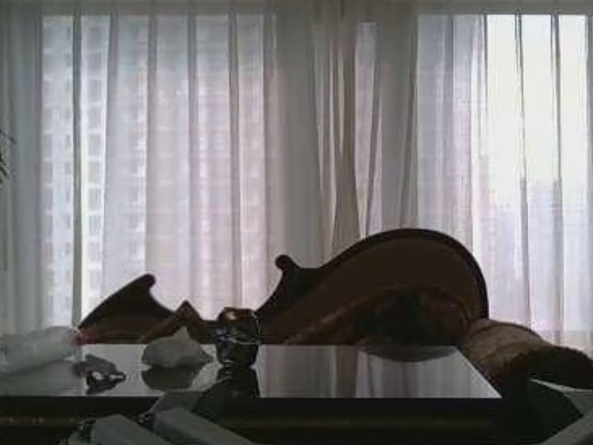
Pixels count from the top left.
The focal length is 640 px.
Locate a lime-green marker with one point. I can't spot any lime-green marker.
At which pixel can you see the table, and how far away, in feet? (x=372, y=372), 3.3 ft
